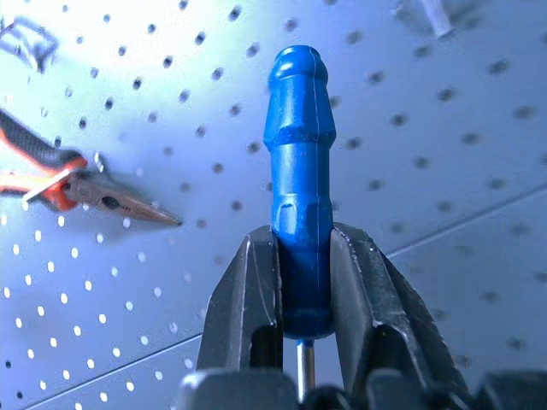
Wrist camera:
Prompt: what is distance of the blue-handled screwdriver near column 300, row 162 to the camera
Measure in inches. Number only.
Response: 3.8

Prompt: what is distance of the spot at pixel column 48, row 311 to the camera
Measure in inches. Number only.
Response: 9.7

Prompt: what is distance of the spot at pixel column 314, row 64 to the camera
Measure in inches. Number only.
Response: 4.0

